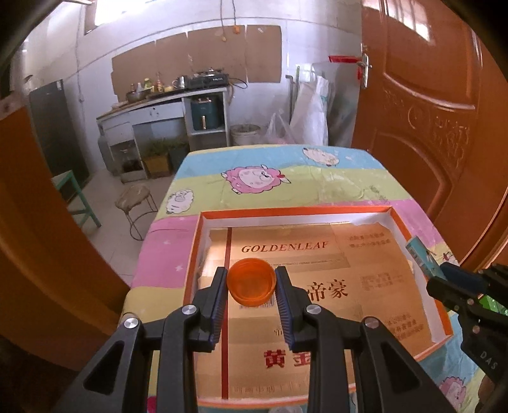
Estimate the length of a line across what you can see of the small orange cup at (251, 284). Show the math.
Actual span ≈ 3.1 cm
Edge pixels: (251, 257), (251, 307)
Span in the image = 307 - 257 = 50 px
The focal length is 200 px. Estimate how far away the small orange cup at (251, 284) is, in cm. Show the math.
Depth = focal length * actual span / span in the image = 200 * 3.1 / 50 = 12.4 cm
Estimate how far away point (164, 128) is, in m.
1.604
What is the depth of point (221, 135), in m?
1.534
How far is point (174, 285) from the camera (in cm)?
21.1
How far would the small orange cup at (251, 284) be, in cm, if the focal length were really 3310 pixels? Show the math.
Depth = focal length * actual span / span in the image = 3310 * 3.1 / 50 = 205.2 cm
